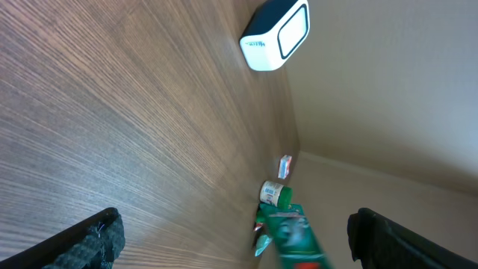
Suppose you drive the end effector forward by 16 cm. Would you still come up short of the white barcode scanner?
Yep.
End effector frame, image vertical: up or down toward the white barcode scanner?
Up.
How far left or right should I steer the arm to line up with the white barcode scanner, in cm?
6.1 cm right.
